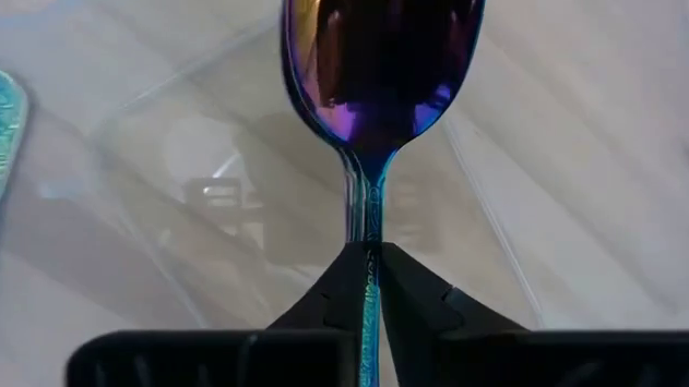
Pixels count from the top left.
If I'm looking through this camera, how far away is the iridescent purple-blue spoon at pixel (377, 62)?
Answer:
9.0 cm
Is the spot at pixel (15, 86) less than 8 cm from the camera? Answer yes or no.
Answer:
no
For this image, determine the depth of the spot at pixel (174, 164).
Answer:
12.5 cm
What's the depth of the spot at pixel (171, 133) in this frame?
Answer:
12.4 cm
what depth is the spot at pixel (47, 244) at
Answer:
12.5 cm
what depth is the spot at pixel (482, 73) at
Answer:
13.3 cm
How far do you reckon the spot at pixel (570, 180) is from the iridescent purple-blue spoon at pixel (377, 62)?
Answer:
10.4 cm
